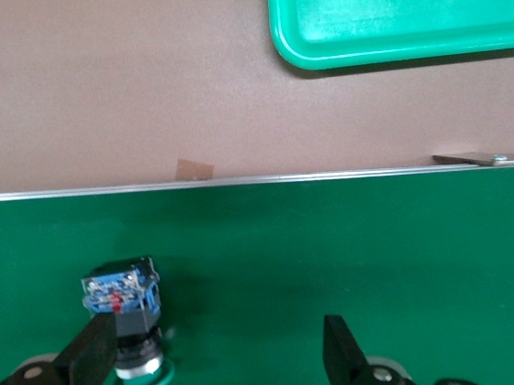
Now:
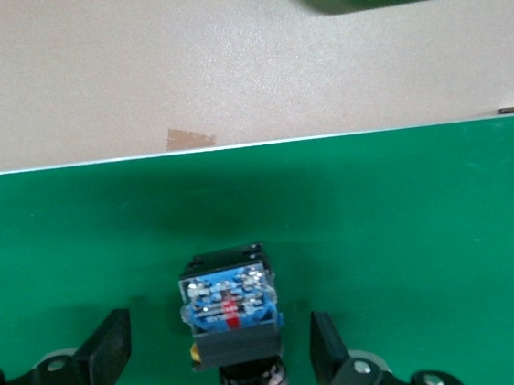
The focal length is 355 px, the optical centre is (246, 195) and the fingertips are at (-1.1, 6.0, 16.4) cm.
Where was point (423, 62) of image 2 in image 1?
[375, 118]
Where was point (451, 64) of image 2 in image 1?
[396, 120]
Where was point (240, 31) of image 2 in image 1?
[236, 88]
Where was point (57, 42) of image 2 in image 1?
[97, 90]
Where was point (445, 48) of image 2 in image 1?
[392, 108]
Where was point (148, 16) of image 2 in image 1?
[166, 74]
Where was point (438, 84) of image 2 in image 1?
[386, 135]
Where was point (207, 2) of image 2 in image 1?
[211, 66]
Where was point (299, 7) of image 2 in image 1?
[281, 72]
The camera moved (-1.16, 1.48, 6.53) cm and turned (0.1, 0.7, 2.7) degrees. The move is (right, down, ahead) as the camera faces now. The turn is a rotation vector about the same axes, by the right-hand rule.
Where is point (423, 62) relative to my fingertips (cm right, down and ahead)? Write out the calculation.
Match in image 1: (375, 118)
Lens distortion: small
Without the rotation = (375, 118) rotated by (-0.1, -0.7, -2.7) degrees = (366, 113)
Disparity in x = 366 - 423 = -57 px
Pixels from centre = 366 - 246 = 120 px
Depth = (focal length · move right - pixels from centre · move ahead) / disparity = (355 · (-1.16) - 120 · 6.53) / (-57) = (-411.8 - 783.6) / (-57) = -1195.4 / (-57) = 21.0 cm
Right of the camera ≈ 10.6 cm
Down from the camera ≈ -8.0 cm
From the fingertips = (right, down, depth) - fingertips = (10.6, -8.0, 21.0) - (-1.1, 6.0, 16.4) = (11.7, -14.0, 4.6) cm
Between the fingers? no
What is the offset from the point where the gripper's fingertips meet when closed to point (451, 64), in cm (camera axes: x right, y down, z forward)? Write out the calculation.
Match in image 1: (396, 120)
Lens distortion: small
Without the rotation = (396, 120) rotated by (-0.1, -0.7, -2.7) degrees = (387, 114)
Disparity in x = 387 - 451 = -64 px
Pixels from centre = 387 - 246 = 141 px
Depth = (focal length · move right - pixels from centre · move ahead) / disparity = (355 · (-1.16) - 141 · 6.53) / (-64) = (-411.8 - 920.73) / (-64) = -1332.53 / (-64) = 20.8 cm
Right of the camera ≈ 12.2 cm
Down from the camera ≈ -7.8 cm
From the fingertips = (right, down, depth) - fingertips = (12.2, -7.8, 20.8) - (-1.1, 6.0, 16.4) = (13.3, -13.8, 4.4) cm
Between the fingers? no
